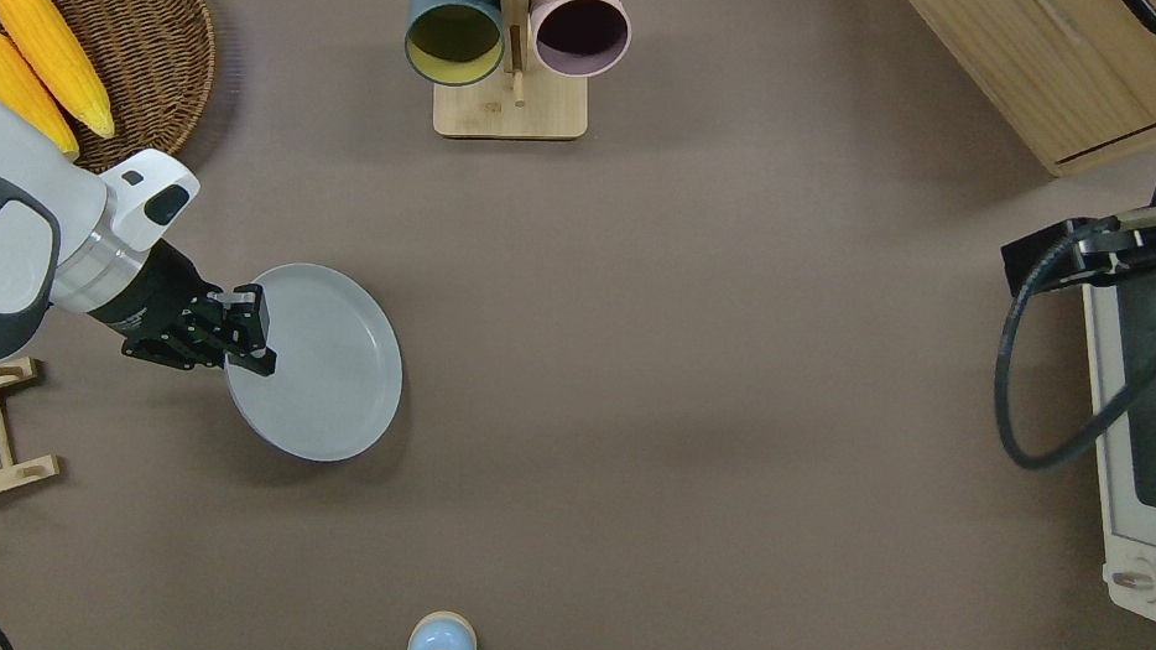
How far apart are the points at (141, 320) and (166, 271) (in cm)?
3.9
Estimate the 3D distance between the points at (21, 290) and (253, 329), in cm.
21.6
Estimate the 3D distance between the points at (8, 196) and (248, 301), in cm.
20.8
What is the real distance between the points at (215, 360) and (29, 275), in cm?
24.7
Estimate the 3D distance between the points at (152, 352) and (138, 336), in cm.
7.7
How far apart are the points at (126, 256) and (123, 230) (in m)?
0.019
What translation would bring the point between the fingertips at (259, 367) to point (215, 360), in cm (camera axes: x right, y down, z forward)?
-2.5, -1.1, -3.6
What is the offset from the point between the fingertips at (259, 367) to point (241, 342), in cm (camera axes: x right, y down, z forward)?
0.2, -2.9, -5.1
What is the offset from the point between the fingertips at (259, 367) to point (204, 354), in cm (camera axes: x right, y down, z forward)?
-3.0, -1.9, -4.8
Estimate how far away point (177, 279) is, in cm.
64.7
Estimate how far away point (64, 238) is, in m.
0.562
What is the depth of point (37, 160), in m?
0.545
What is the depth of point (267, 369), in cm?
75.2
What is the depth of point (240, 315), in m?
0.680
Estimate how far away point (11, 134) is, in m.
0.533
